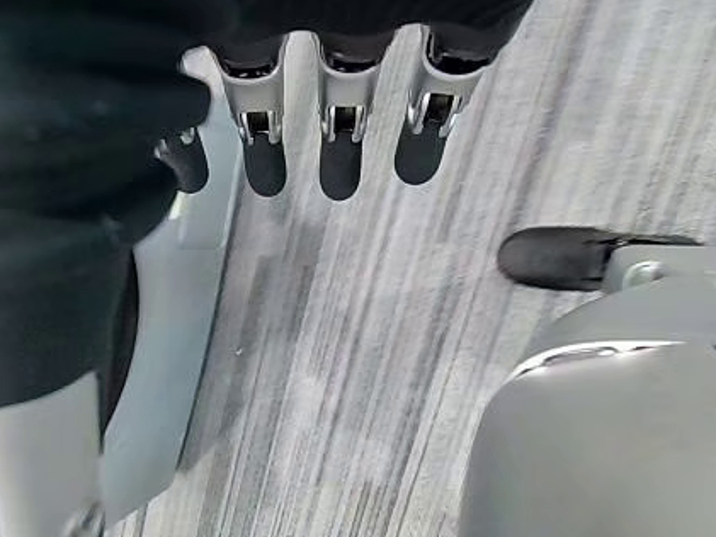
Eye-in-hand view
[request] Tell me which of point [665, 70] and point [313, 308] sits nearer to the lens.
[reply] Point [665, 70]
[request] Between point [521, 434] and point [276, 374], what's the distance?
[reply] 56.1 cm
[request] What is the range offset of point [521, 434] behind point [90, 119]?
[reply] 8.9 cm
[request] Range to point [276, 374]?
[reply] 67.6 cm
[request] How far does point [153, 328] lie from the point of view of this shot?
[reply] 55.6 cm
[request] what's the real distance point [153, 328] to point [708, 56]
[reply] 58.6 cm
